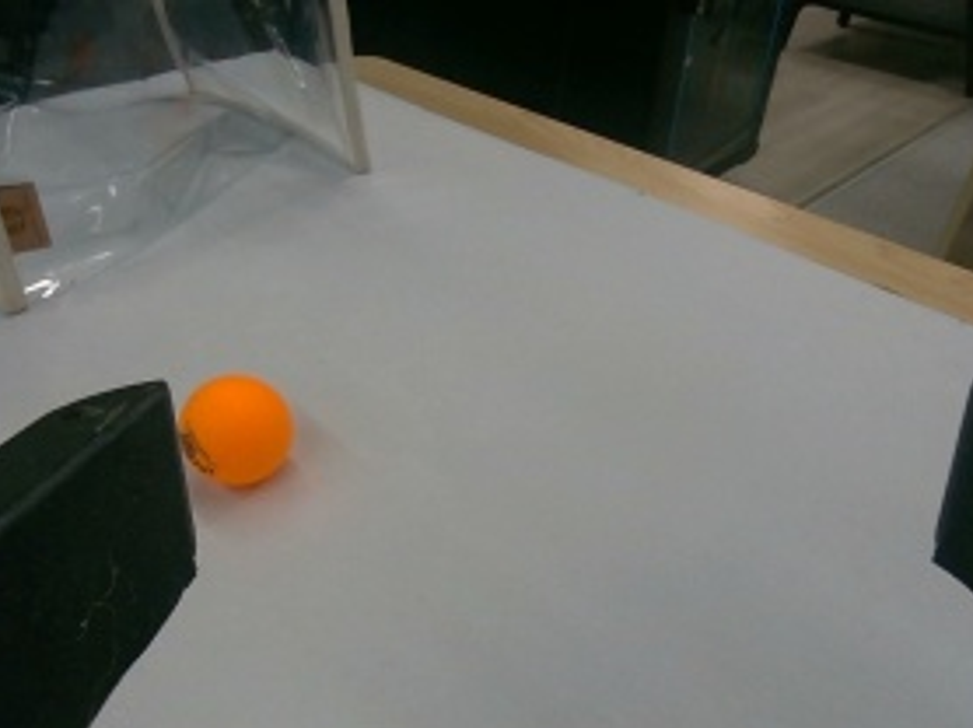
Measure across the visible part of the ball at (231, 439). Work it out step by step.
Real size ≈ 3.7 cm
Opposite edges: (214, 476), (260, 382)
Size in pixels = √((260 - 214)² + (476 - 382)²) = 105 px
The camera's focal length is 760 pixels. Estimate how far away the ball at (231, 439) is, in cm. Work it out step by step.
Distance from the camera = focal length × real size / size in pixels = 760 × 3.7 / 105 = 26.8 cm
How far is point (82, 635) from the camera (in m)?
0.068
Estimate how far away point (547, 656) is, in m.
0.236
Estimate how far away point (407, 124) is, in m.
0.559
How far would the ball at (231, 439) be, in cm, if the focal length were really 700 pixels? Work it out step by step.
Distance from the camera = focal length × real size / size in pixels = 700 × 3.7 / 105 = 24.7 cm
